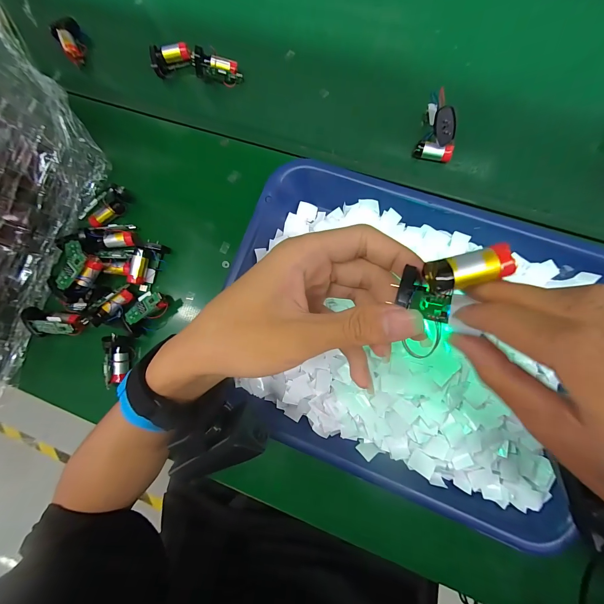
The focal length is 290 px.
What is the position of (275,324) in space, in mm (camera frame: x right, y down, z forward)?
(-13, 11, 147)

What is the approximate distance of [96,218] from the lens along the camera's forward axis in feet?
1.035

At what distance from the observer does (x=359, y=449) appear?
0.824ft

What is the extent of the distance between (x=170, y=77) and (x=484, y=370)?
1.458 feet

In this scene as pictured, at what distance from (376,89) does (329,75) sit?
56mm

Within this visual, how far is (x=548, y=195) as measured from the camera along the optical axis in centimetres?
29.0

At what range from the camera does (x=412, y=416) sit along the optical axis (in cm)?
24.8

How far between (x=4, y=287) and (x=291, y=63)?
1.258ft

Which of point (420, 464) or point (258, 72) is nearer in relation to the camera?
point (420, 464)

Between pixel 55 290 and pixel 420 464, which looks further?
pixel 55 290

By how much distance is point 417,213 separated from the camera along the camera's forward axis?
27.3 centimetres

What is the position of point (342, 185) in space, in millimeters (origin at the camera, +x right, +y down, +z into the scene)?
(39, -112, 280)

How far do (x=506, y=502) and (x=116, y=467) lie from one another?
0.312 meters

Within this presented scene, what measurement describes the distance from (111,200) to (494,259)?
1.169 ft

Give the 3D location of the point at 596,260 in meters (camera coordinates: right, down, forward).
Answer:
(0.251, -0.036, 0.250)

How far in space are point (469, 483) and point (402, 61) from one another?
1.385ft

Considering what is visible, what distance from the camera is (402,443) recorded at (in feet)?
0.838

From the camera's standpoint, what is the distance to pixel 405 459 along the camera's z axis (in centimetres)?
25.0

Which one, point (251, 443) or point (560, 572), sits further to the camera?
point (560, 572)

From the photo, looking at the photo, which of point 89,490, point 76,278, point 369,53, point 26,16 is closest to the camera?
point 89,490

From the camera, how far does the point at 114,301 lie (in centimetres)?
29.4

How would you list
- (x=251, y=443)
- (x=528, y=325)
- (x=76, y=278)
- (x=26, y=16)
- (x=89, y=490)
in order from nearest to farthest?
(x=528, y=325), (x=251, y=443), (x=89, y=490), (x=76, y=278), (x=26, y=16)

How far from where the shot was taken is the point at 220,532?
29.8 centimetres
